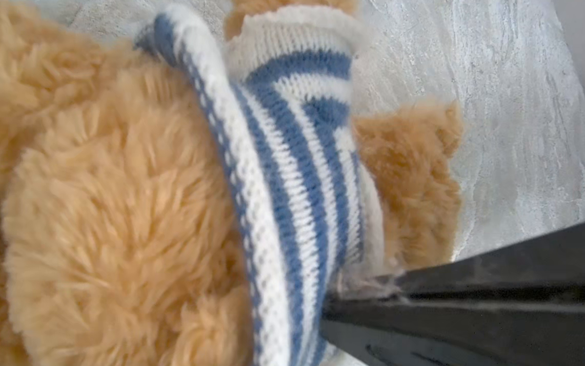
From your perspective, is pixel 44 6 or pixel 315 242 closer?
pixel 315 242

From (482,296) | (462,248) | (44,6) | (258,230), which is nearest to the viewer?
(258,230)

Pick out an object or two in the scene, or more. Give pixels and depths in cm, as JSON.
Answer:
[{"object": "striped sweater", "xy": [294, 170], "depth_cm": 9.1}, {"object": "teddy bear", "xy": [108, 250], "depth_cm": 6.7}]

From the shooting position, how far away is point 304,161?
95 millimetres

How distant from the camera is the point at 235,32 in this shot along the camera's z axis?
0.127 metres

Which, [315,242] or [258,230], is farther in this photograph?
[315,242]

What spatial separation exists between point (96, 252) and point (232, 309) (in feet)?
0.103

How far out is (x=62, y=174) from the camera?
70mm

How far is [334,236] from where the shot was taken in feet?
0.325

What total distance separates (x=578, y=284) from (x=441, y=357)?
0.099ft

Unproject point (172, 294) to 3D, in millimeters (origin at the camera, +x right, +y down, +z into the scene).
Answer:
(-26, 22, 68)

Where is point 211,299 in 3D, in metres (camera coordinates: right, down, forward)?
(-0.017, 0.023, 0.068)

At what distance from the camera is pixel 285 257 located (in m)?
0.077

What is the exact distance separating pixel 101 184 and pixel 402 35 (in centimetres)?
34.8

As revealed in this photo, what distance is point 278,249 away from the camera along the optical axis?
67mm

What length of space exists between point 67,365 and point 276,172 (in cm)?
6.3

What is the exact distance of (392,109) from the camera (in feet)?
1.084

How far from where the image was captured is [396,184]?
15.1 cm
